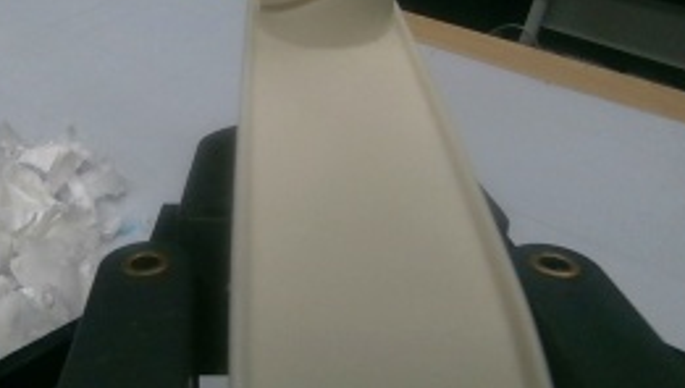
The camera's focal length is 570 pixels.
| pixel (594, 284) camera range | 7.4 centimetres |
| pixel (164, 61)-pixel (61, 250) closer to camera | pixel (61, 250) |
| pixel (6, 103) depth | 30.3 centimetres |
| closer one (pixel (665, 87), pixel (171, 318)) | pixel (171, 318) |
| 3D distance between pixel (6, 103) and pixel (61, 250) | 13.3 centimetres |
| camera range to pixel (161, 347) | 5.8 centimetres |
